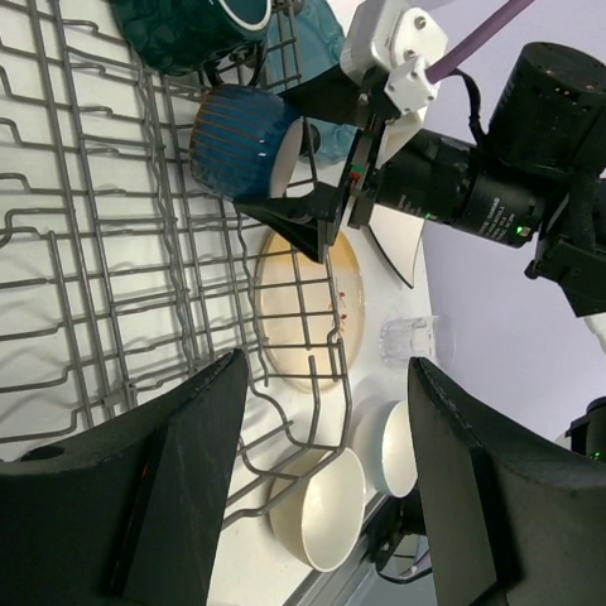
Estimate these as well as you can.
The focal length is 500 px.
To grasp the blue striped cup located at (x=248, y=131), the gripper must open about 7.9 cm.
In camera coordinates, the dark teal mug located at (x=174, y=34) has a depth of 36.2 cm.
